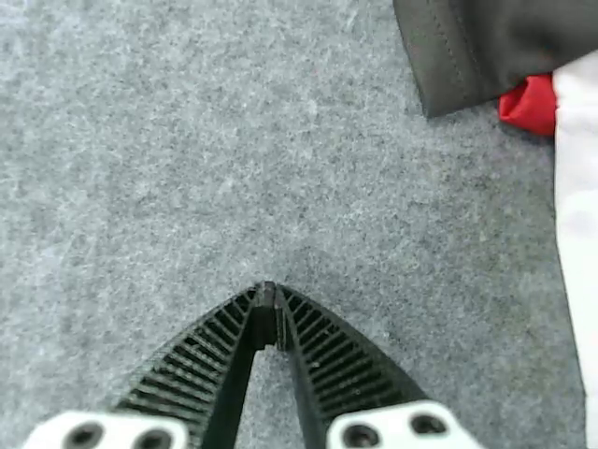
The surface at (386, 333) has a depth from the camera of 0.133 m.
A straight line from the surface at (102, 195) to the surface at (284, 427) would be 0.095 m long.
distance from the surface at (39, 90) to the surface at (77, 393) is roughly 0.102 m
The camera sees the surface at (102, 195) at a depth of 0.142 m.
